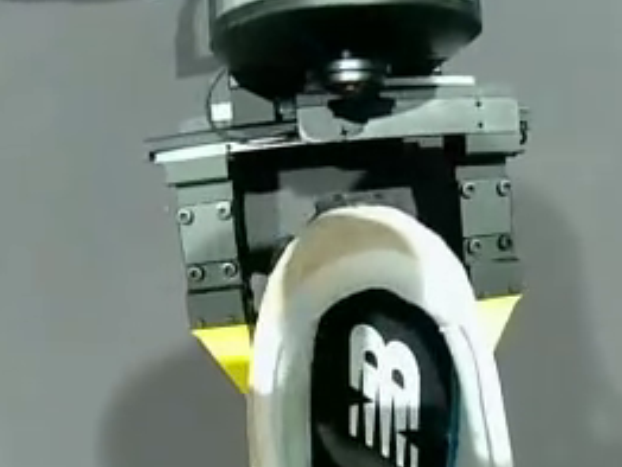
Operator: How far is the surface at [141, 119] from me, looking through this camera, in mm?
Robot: 243 millimetres
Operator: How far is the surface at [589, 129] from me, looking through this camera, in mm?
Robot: 232 millimetres
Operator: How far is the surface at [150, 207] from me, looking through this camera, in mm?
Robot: 237 millimetres
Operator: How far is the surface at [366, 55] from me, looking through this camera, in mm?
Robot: 112 millimetres
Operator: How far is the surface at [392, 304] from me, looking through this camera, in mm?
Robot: 176 millimetres
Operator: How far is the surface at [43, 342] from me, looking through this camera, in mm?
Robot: 231 millimetres
